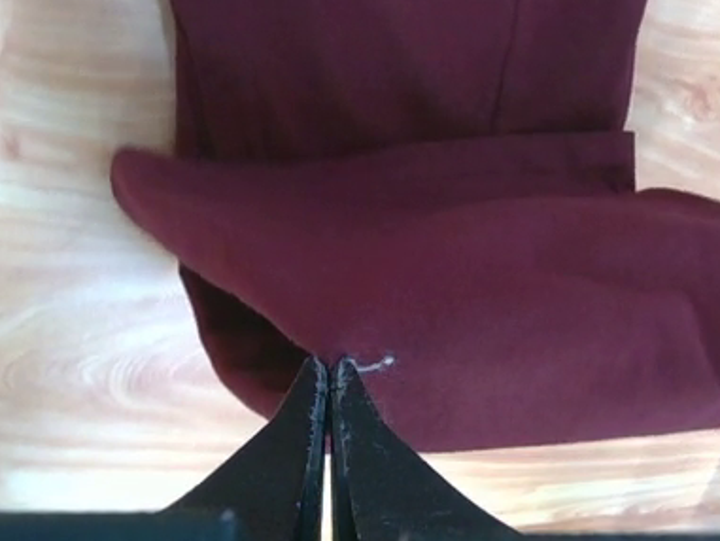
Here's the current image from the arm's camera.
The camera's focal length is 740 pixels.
### I'm checking: the spot at pixel [40, 367] further than 600 mm from the camera?
a) No b) Yes
a)

### Between the spot at pixel [293, 432] and the spot at pixel [150, 390], how far is it?
a) 39 mm b) 247 mm c) 73 mm d) 134 mm
b)

### Work out how far the spot at pixel [465, 140] is from the camera's viewpoint.
a) 348 mm b) 173 mm
a)

### How far is the spot at pixel [452, 191] from the spot at pixel [465, 140]? Use millimeters.
28 mm

### What's the depth of the spot at pixel [150, 390] in this frame?
a) 331 mm b) 664 mm
a)

### How far back from the lens is the spot at pixel [165, 471]?
a) 351 mm b) 496 mm c) 702 mm d) 248 mm
a)

